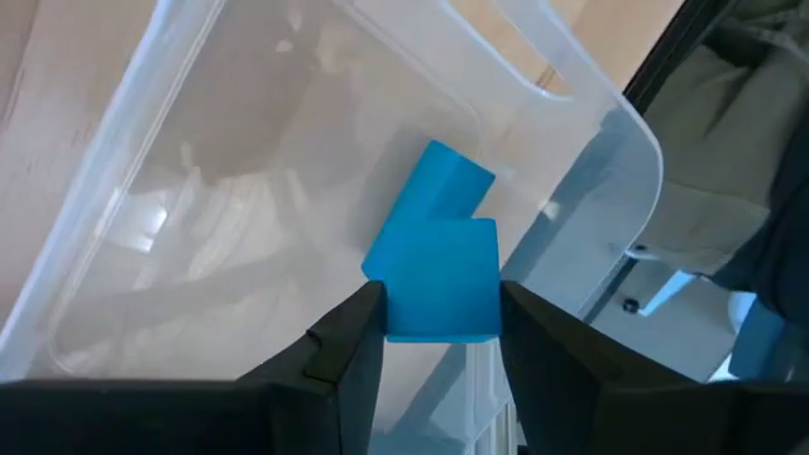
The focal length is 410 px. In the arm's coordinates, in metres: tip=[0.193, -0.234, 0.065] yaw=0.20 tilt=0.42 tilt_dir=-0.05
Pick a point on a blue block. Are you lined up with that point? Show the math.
Blue block: at (436, 266)
Spot straight below the gripper: (445, 302)
Error right in the image ≈ -0.003 m
Error up in the image ≈ 0.011 m
Image right, in the arm's axes = (cos(yaw), sin(yaw)) = (cos(0.20), sin(0.20)) = (0.980, 0.199)
Image up, in the arm's axes = (-sin(yaw), cos(yaw)) = (-0.199, 0.980)
Move = error right · image right + error up · image up = -0.003 · (0.980, 0.199) + 0.011 · (-0.199, 0.980) = (-0.005, 0.010) m
Target = tip + move = (0.193, -0.234) + (-0.005, 0.010) = (0.188, -0.224) m
Distance to move = √((-0.005)² + 0.010²) = 0.011 m
Lined up (within 0.02 m)? 0.011 < 0.02, so yes
